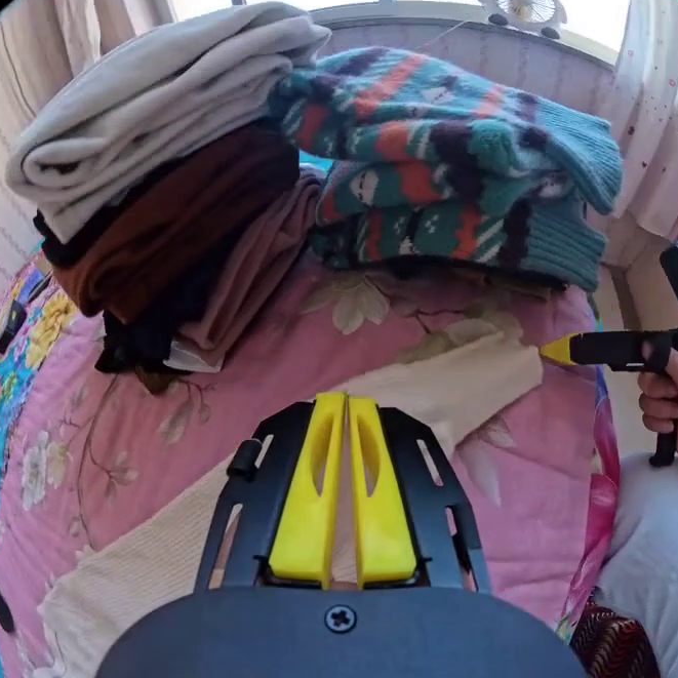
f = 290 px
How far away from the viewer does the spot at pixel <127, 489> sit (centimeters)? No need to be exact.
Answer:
23
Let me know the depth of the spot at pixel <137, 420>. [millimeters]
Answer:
271
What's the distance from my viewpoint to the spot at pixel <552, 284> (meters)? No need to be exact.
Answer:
0.25
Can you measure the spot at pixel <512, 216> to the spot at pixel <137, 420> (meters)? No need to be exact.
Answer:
0.41
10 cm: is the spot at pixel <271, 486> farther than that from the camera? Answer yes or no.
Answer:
No
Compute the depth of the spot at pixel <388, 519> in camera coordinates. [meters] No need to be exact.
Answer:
0.06
